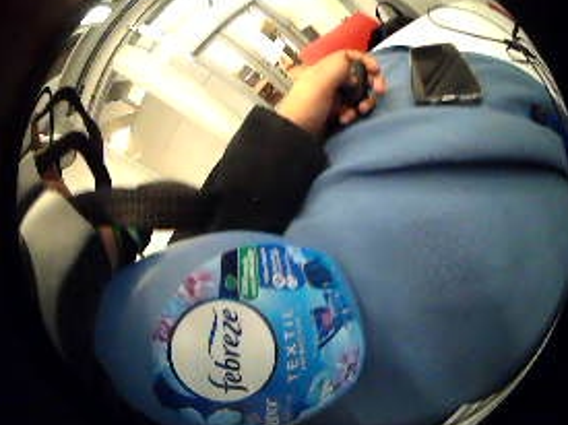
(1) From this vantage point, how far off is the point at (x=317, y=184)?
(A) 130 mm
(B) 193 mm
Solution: A
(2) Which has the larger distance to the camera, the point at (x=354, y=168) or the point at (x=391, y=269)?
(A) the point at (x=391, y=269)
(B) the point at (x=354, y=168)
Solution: B
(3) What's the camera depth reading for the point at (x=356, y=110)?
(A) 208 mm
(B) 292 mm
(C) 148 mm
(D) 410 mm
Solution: C
